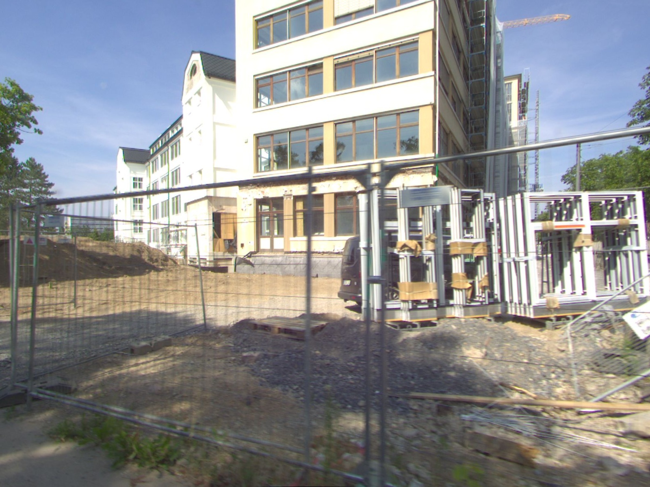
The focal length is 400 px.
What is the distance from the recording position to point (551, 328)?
766cm

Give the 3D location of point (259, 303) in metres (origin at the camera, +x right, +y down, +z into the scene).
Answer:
(-1.90, 1.66, 11.39)

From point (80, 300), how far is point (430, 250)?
1009 centimetres

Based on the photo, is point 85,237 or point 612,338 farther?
point 85,237

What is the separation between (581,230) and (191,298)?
1021 cm

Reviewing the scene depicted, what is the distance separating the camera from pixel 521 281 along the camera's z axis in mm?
7948

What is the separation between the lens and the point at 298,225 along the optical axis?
25962 millimetres

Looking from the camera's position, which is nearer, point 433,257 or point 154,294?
point 433,257

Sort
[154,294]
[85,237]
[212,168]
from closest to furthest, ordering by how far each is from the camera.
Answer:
[154,294], [85,237], [212,168]

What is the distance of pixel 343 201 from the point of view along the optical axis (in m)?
26.4

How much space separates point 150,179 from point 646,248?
252ft

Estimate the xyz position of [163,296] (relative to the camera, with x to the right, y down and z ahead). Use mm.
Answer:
(-5268, 1660, 12646)

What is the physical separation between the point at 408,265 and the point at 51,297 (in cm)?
1081

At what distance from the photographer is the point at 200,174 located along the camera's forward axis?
39826 mm

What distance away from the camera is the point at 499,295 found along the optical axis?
25.9 feet

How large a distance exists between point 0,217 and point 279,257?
204 feet

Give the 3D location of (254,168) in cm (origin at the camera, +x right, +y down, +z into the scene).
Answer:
(-483, -492, 2700)

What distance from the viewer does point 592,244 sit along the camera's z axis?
26.1 feet

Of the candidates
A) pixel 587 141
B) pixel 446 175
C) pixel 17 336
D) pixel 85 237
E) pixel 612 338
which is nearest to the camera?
pixel 587 141

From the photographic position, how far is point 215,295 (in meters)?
13.1

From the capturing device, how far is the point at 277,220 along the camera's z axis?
31789mm

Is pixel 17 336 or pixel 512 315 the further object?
pixel 512 315

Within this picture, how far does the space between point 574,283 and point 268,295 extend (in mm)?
8475
